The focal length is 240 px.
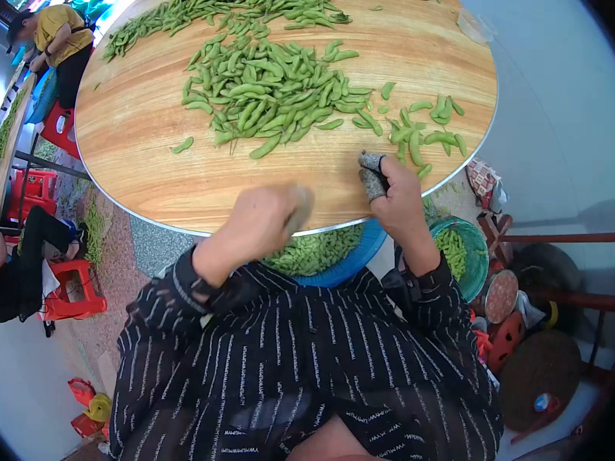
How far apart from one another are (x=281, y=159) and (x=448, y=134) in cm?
26.4

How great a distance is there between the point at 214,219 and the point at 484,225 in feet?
4.25

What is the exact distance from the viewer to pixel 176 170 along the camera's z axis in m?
0.31

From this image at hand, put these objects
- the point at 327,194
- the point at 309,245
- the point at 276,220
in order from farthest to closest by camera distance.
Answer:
1. the point at 309,245
2. the point at 327,194
3. the point at 276,220

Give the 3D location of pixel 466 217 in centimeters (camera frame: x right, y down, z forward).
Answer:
(85.1, -5.9, 104.9)

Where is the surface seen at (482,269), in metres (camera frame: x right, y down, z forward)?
(0.656, 0.151, 0.696)

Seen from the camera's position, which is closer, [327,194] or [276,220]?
[276,220]

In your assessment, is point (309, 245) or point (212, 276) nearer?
point (212, 276)

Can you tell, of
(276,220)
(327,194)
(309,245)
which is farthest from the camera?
(309,245)

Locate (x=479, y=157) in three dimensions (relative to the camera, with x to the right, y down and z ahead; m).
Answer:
(0.899, -0.361, 0.942)

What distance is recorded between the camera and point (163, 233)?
1067 mm

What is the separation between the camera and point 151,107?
0.32 metres

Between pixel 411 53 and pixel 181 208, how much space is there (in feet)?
1.60

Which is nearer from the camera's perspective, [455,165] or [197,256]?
[197,256]

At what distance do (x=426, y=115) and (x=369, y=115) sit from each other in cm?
10.5

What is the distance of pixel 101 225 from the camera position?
107.9cm

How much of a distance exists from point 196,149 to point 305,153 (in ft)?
0.55

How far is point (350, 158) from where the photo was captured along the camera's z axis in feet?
1.02

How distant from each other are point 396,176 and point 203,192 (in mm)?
258

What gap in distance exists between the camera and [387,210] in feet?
0.84

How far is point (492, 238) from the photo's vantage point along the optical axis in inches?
38.00

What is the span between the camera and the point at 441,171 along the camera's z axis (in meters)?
0.31

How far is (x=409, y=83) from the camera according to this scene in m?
0.31
